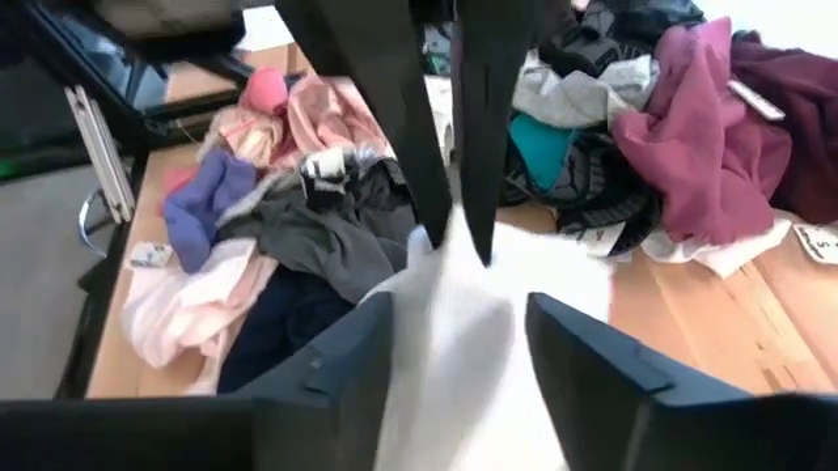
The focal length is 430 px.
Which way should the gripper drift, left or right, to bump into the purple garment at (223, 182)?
left

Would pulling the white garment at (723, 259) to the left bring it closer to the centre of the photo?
yes

